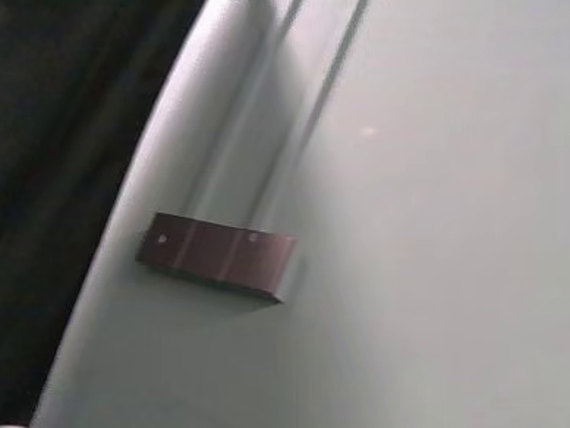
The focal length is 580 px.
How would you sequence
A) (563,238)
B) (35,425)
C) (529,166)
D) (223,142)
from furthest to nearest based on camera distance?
(223,142), (35,425), (529,166), (563,238)

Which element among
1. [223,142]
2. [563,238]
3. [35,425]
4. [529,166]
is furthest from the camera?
[223,142]

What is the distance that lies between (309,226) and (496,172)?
0.275 meters

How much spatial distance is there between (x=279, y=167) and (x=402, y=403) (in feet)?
1.397

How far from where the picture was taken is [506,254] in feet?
2.367

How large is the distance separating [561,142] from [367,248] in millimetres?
298

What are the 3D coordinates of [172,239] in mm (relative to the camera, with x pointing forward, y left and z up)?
(904, 173, -41)

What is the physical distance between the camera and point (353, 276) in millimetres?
795

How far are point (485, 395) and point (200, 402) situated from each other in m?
0.391

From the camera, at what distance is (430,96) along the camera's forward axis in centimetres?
88.6

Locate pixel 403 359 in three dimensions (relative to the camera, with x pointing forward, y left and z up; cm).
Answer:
(71.1, -15.1, -18.5)

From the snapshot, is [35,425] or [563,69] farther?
[35,425]

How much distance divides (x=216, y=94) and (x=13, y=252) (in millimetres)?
434

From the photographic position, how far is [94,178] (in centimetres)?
96.8

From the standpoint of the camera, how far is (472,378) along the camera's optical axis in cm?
66.6

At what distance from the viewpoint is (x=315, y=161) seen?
917 millimetres

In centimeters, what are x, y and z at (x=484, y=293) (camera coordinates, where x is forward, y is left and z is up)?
(70.9, -25.2, -10.1)

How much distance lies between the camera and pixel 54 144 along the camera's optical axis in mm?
930

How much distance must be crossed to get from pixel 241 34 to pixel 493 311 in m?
0.712

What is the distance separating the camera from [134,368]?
0.875 m

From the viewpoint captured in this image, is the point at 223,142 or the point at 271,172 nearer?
the point at 271,172

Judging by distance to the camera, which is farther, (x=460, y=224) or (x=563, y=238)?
(x=460, y=224)

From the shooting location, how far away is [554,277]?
68.3 centimetres
